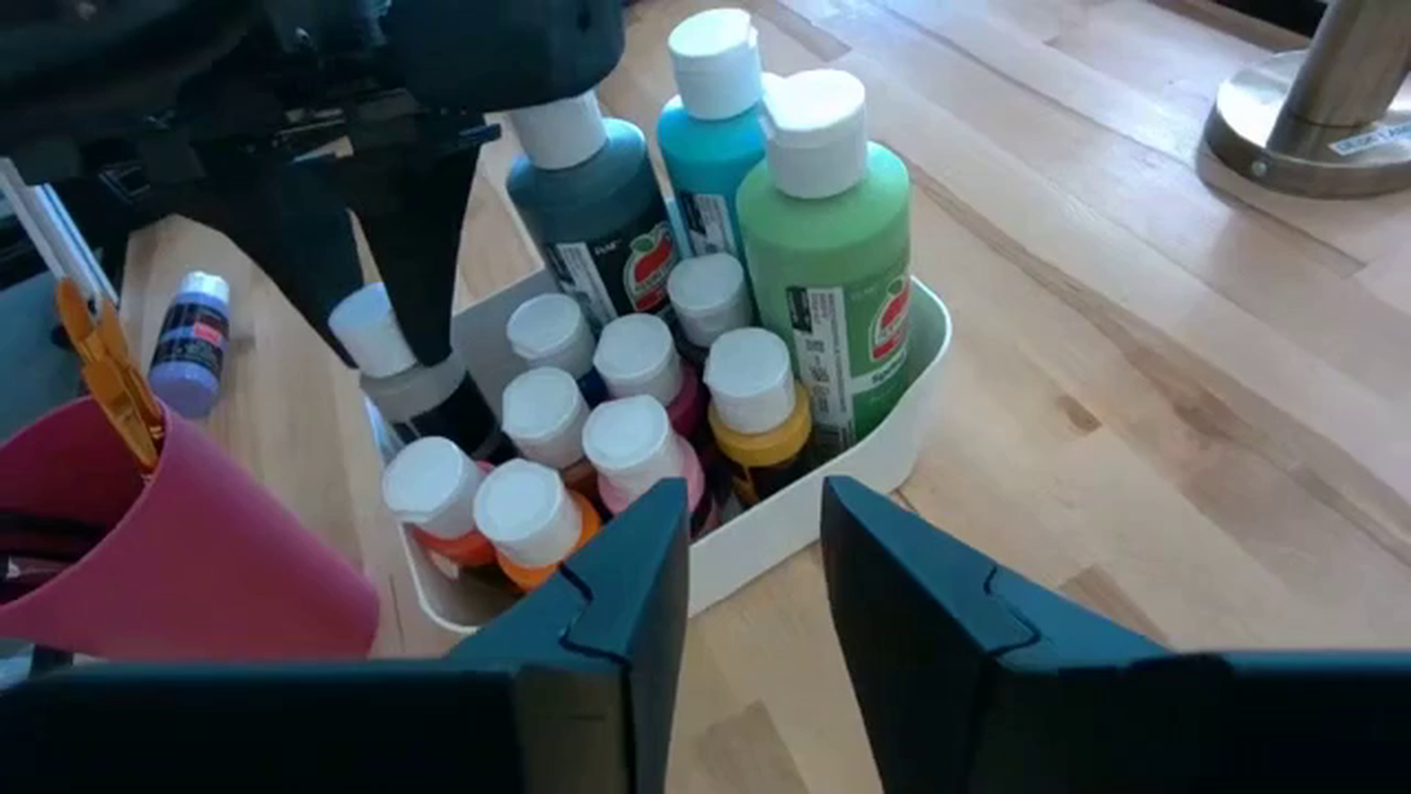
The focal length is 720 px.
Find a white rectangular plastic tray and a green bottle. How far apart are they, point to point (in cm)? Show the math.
White rectangular plastic tray: pixel (752, 543), depth ≈ 25.9 cm
Green bottle: pixel (825, 195), depth ≈ 19.2 cm
Gap in the image plane ≈ 10.8 cm
Depth gap = 25.9 − 19.2 = 6.7 cm
Distance = √(gap in the image plane² + depth gap²) = √(10.8² + 6.7²) = 12.7 cm
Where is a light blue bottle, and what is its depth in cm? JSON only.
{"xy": [708, 124], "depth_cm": 22.9}
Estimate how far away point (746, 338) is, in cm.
22.6
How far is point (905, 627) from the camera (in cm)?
7.6
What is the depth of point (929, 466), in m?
0.300
